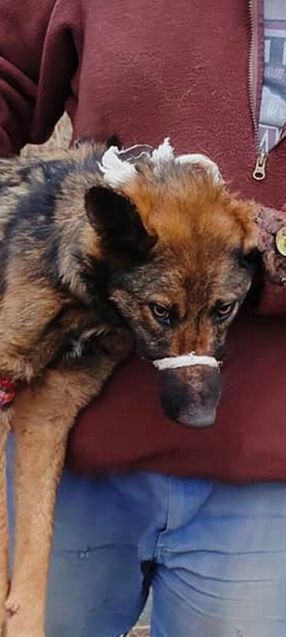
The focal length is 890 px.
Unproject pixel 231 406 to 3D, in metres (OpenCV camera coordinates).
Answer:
(0.20, 0.20, 2.04)

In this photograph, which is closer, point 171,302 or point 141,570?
point 171,302

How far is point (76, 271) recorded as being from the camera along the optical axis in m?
2.23

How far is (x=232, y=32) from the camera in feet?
6.78

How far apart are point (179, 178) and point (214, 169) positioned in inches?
3.2

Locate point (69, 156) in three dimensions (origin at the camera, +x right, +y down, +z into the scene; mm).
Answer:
(-206, -456, 2546)

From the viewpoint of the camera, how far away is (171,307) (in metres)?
1.98

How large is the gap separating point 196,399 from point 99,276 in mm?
456

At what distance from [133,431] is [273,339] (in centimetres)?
41

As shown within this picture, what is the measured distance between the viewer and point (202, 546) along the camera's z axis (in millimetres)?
2094

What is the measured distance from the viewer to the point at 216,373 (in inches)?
74.2

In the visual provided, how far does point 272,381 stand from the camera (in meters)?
2.03

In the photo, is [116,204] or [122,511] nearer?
[116,204]

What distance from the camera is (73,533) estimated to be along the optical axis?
92.5 inches

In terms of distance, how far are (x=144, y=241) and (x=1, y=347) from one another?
0.57 metres

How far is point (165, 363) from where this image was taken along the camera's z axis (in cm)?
195

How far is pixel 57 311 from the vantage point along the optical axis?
229cm

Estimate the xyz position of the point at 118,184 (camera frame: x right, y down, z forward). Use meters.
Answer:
(-0.06, -0.31, 2.08)

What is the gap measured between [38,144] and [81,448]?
1.08 meters

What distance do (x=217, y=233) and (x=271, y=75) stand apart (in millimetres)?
413
